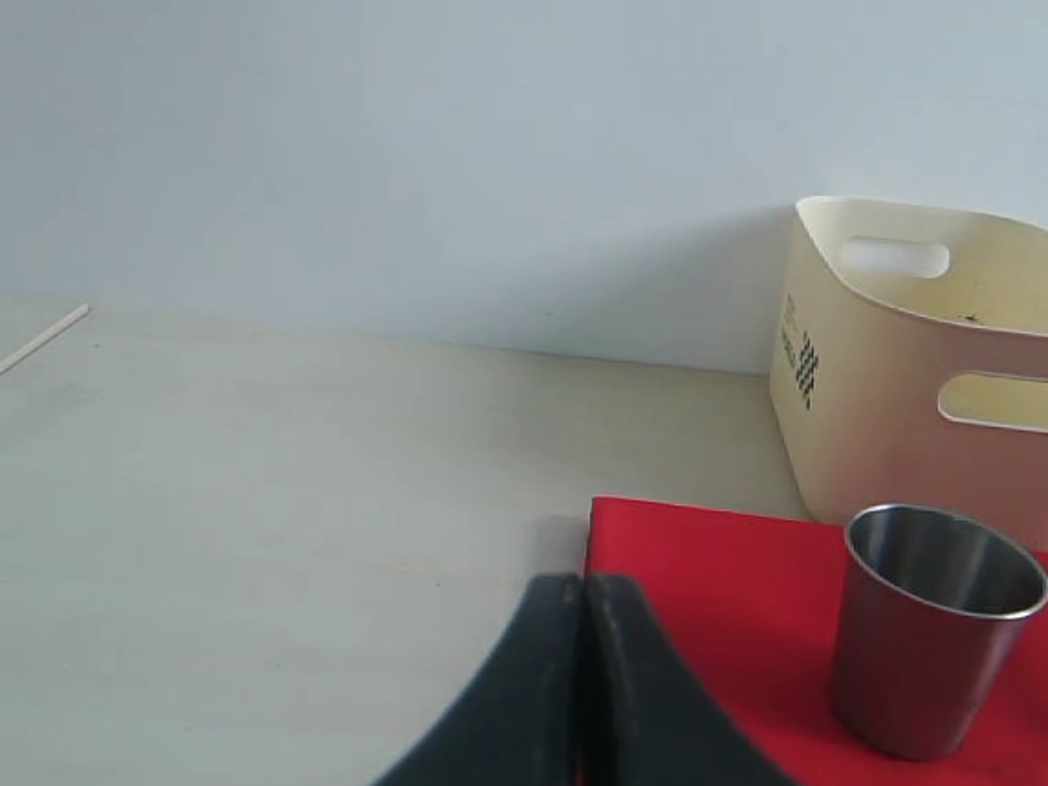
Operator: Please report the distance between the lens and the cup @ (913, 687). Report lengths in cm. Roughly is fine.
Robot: 34 cm, roughly.
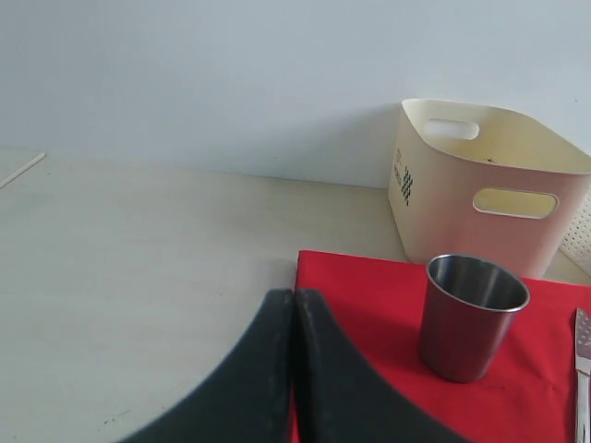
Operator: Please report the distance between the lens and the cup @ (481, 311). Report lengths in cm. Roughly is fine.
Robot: 32 cm, roughly.
